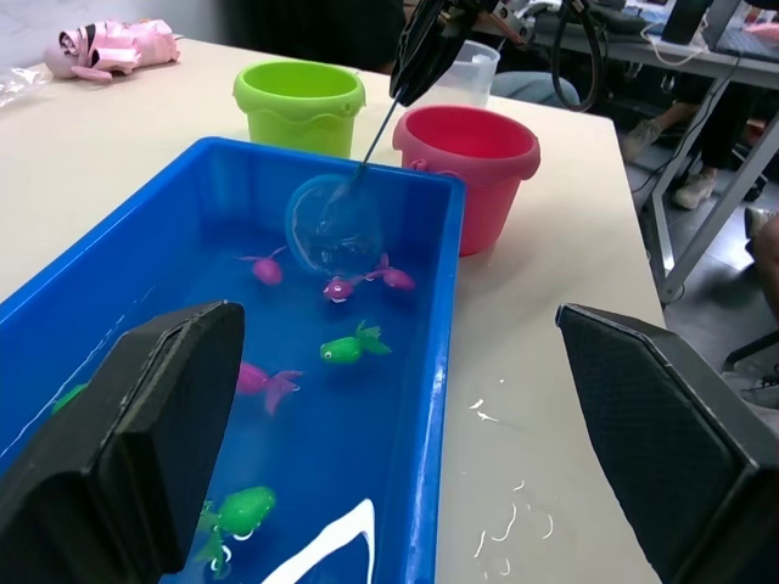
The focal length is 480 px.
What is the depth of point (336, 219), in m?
0.339
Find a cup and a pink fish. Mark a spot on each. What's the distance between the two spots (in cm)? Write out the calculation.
Cup: at (298, 104), depth ~ 38.6 cm
Pink fish: at (252, 380), depth ~ 25.2 cm
Gap across the image ~ 19.9 cm
Depth gap = 38.6 - 25.2 = 13.4 cm
Straight-line distance = sqrt(gap across the image**2 + depth gap**2) = sqrt(19.9**2 + 13.4**2) = 24.0 cm
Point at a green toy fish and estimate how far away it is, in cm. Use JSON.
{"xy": [245, 510], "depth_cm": 19.2}
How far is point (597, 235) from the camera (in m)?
0.452
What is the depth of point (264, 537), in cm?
19.8
